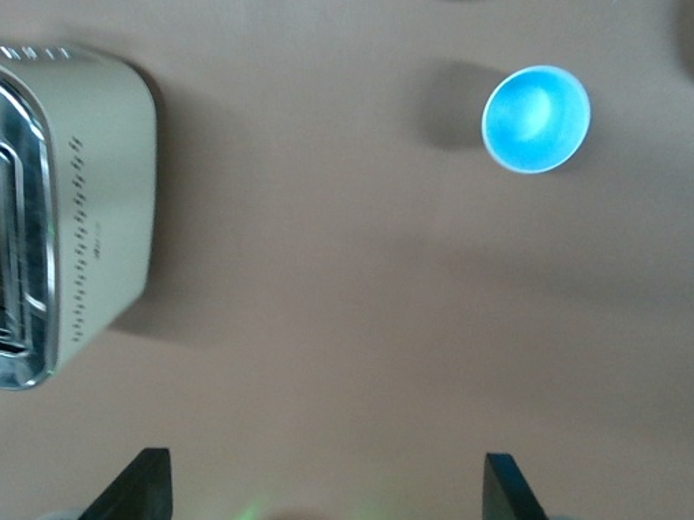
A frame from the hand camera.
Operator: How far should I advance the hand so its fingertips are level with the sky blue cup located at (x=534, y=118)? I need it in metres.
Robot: 0.315 m
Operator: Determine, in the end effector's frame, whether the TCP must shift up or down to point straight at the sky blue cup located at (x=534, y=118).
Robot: up
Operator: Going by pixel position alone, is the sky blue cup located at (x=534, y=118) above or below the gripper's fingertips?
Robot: above
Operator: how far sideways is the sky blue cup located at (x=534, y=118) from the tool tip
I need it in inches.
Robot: 6.3 in right
